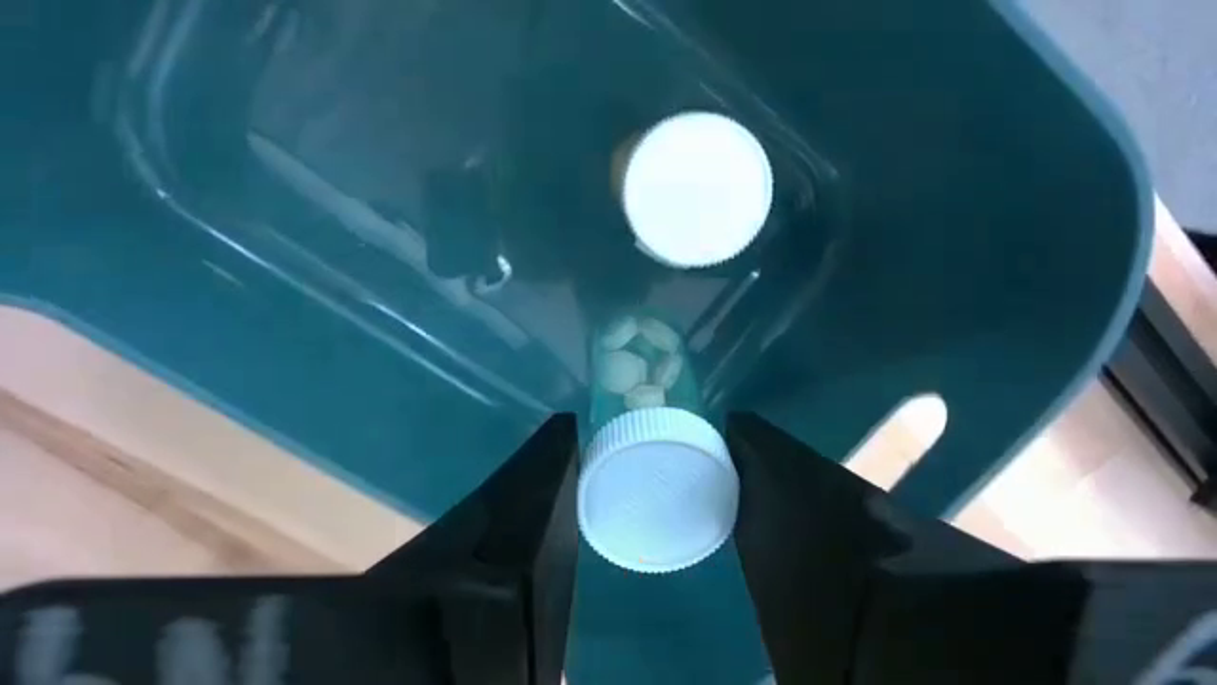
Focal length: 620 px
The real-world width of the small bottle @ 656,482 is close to two centimetres.
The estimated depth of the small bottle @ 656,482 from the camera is nine centimetres.
